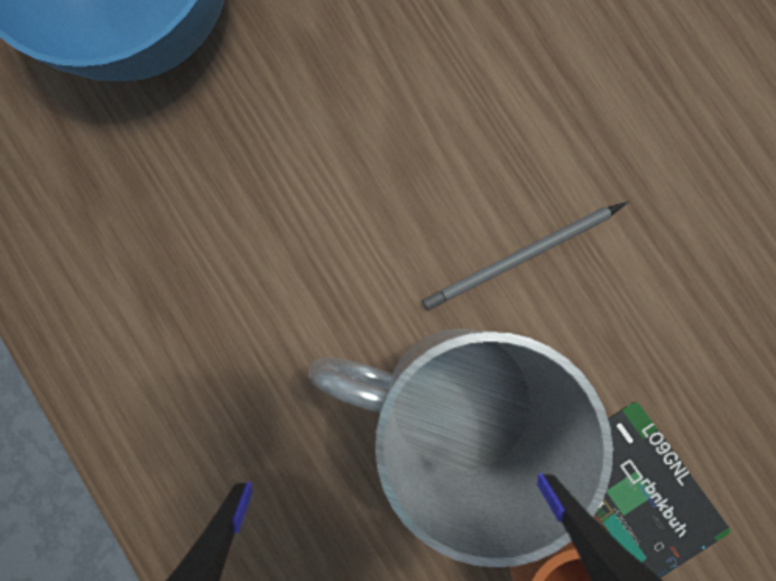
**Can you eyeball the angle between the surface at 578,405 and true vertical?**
0 deg

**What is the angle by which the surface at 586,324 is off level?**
0 deg

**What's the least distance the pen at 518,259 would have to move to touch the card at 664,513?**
96 mm

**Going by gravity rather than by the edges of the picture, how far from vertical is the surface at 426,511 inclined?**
0 deg

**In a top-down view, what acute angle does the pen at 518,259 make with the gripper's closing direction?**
26 deg

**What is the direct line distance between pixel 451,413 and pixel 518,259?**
93 mm

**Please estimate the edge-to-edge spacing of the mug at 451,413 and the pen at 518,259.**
13 mm

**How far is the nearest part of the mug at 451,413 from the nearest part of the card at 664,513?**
20 mm

